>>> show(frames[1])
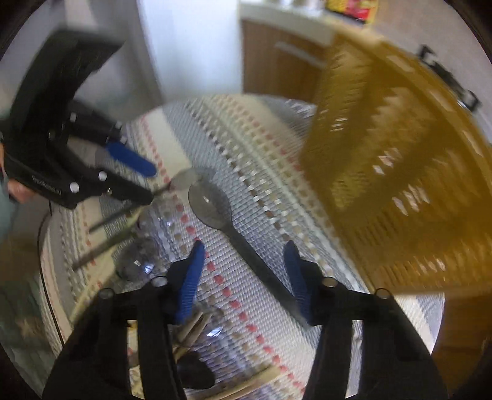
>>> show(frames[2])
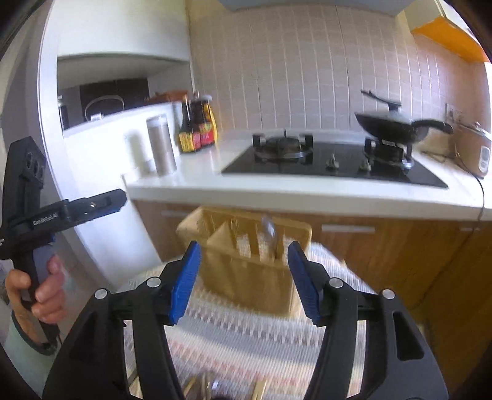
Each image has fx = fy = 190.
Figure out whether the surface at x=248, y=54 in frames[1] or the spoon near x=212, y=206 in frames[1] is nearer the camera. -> spoon near x=212, y=206 in frames[1]
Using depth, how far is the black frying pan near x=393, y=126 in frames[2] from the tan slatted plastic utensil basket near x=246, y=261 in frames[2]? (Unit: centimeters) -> 57.4
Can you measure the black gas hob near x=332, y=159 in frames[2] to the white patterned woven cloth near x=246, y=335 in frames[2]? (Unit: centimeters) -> 46.9
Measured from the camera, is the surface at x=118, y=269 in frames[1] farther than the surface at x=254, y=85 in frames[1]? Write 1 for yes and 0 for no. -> 0
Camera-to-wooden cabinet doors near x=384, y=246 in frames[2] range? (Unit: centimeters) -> 40.9
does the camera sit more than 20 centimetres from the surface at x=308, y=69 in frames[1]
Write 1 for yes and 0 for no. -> 1
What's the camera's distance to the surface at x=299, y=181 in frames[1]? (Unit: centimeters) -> 19.1
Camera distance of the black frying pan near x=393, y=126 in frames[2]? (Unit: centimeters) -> 41.0
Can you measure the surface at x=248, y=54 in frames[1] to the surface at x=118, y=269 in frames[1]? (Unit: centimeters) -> 57.8
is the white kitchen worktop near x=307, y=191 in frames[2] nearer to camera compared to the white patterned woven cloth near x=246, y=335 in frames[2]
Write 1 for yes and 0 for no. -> 0
